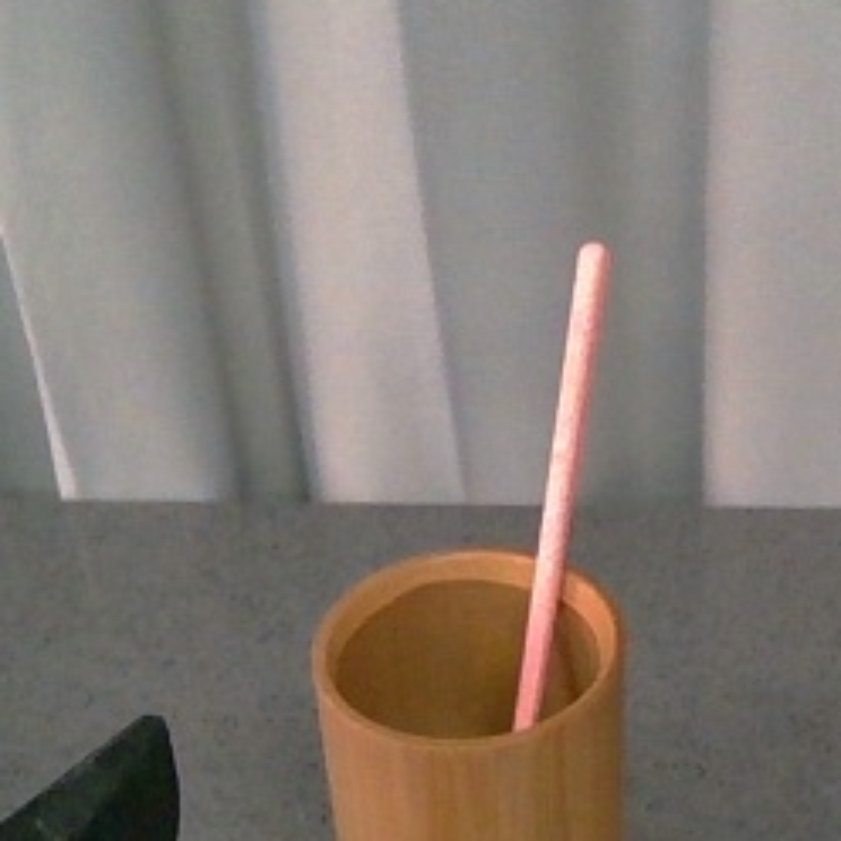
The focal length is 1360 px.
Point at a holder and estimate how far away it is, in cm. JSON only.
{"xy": [476, 812], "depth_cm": 32.7}
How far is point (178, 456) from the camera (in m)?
0.658
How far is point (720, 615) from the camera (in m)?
0.576
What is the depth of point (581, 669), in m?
0.379
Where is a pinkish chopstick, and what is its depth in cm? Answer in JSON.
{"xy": [564, 483], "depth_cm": 36.9}
